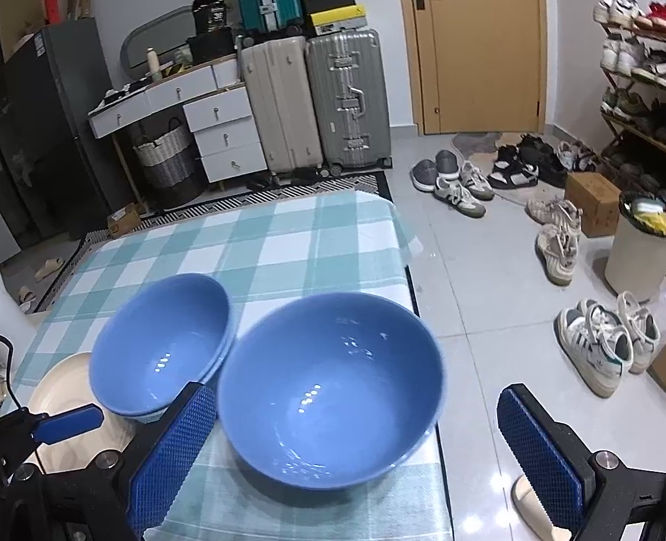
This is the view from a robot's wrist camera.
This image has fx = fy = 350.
Compute the depth of point (314, 37) in camera coordinates.
1.55 m
Any single blue bowl in view?
yes
Which of point (236, 272) and point (473, 95) is the camera farther from?
point (473, 95)
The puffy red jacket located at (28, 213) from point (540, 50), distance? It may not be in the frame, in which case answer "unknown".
unknown
